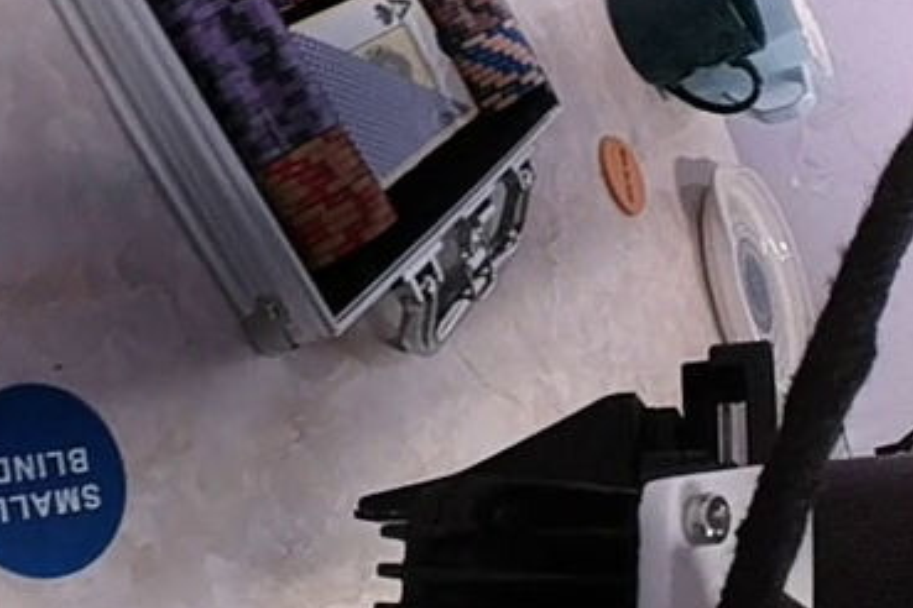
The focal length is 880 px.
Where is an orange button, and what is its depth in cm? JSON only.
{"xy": [619, 174], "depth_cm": 49.6}
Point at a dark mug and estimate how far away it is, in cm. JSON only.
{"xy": [689, 21], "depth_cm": 53.5}
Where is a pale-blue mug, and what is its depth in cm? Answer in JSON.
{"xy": [797, 50], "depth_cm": 56.1}
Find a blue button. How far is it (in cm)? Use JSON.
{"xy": [38, 478], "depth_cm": 19.9}
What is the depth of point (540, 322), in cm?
38.8
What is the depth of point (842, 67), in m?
0.693
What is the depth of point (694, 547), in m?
0.095
